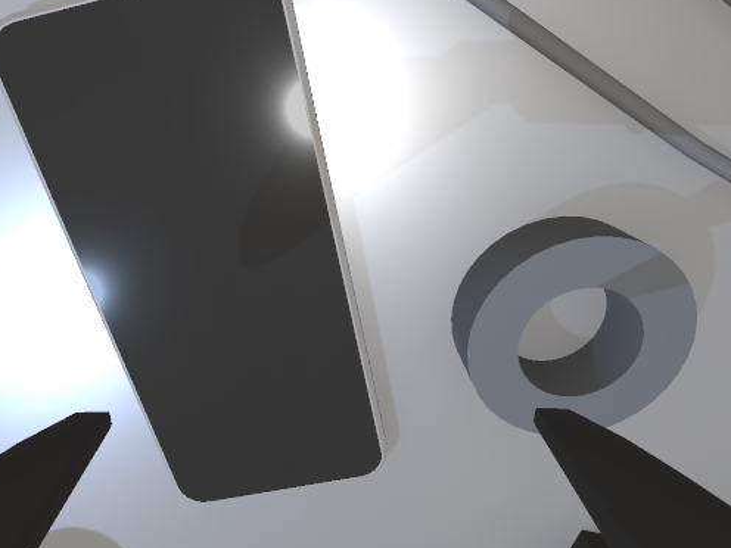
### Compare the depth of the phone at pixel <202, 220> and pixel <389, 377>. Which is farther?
pixel <389, 377>

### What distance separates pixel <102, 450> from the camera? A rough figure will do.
~16 centimetres

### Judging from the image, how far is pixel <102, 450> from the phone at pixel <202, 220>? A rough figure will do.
~9 centimetres

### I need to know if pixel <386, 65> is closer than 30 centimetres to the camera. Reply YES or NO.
YES

